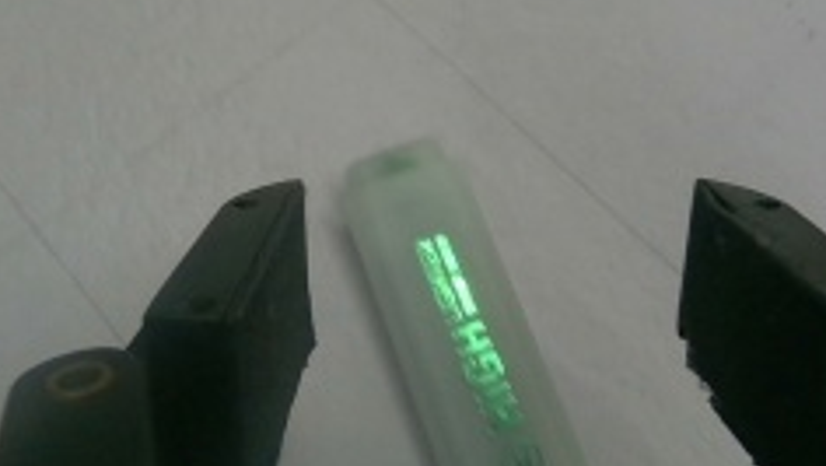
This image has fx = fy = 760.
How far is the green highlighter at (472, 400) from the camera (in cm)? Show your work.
Physical size ~ 2.6 cm
Edge pixels: (417, 424), (542, 370)
Size in pixels = sqrt((542 - 417)**2 + (424 - 370)**2) = 136 px
Depth = focal length * physical size / size in pixels = 760 * 2.6 / 136 = 14.5 cm
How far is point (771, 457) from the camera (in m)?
0.080
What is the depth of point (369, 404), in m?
0.150
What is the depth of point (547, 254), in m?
0.162
